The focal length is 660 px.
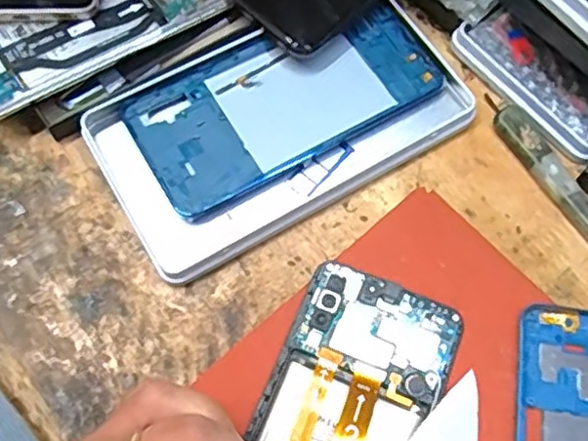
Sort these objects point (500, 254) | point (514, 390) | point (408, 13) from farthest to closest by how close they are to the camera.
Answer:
point (408, 13) → point (500, 254) → point (514, 390)

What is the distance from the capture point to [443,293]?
31.0 cm

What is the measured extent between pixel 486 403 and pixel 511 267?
2.67 inches

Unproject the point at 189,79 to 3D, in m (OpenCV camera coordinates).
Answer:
(-0.055, -0.074, 0.345)

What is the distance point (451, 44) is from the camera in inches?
14.22

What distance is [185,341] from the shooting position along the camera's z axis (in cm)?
30.2

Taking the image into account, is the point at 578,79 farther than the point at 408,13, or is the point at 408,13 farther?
the point at 408,13

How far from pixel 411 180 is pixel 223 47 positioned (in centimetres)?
12.1

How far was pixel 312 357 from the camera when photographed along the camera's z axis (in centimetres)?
29.0

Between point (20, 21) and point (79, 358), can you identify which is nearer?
point (79, 358)

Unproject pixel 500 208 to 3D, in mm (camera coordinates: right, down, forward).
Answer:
(104, -6, 331)

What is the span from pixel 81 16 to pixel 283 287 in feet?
0.567

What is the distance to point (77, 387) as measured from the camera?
0.293 meters

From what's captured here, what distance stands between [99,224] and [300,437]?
140 millimetres

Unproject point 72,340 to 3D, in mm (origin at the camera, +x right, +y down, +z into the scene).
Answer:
(-100, 55, 300)

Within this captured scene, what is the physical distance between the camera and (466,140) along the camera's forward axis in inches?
13.50

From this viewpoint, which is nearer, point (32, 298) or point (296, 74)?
point (32, 298)

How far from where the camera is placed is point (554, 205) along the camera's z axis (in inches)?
12.94

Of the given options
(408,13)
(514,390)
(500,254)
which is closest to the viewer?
(514,390)

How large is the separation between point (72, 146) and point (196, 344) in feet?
0.394

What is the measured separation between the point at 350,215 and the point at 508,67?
4.53 inches

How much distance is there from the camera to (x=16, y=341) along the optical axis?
29.9cm

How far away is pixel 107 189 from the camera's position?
1.079 feet
